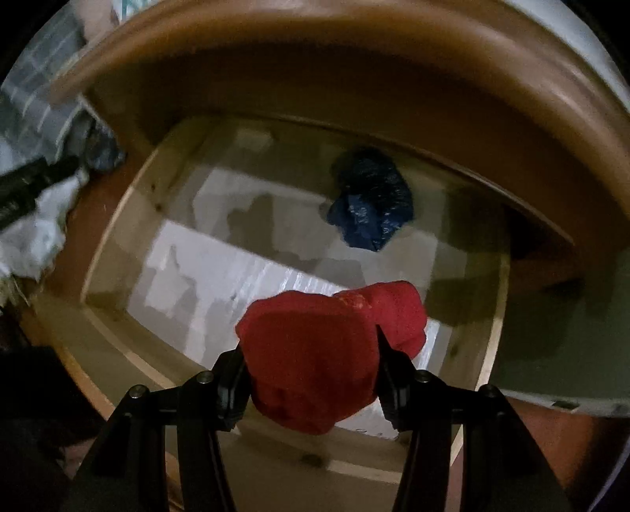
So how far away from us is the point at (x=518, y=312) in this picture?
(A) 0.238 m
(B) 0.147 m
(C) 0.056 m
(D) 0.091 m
A

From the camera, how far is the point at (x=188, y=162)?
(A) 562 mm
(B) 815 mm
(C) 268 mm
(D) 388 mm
C

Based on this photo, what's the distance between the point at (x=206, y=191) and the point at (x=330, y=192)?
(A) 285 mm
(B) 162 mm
B

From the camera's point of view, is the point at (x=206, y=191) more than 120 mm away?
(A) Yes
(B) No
A

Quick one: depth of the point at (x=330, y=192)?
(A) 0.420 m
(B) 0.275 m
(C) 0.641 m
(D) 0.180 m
B

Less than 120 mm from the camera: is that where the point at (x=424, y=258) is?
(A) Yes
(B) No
B

